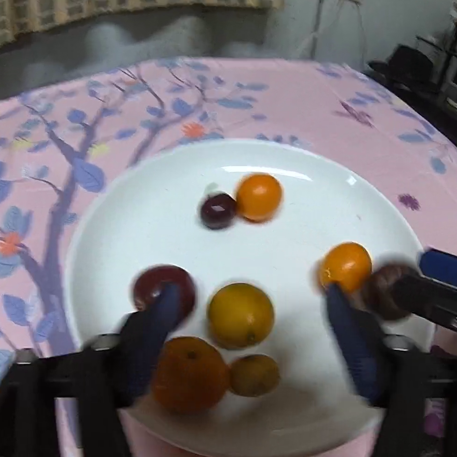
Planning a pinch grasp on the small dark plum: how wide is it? 1.1 inches
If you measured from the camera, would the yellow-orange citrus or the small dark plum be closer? the yellow-orange citrus
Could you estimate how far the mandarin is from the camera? 4.7 inches
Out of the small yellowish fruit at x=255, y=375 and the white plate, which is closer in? the small yellowish fruit
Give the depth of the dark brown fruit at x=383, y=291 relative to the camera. 5.9 inches
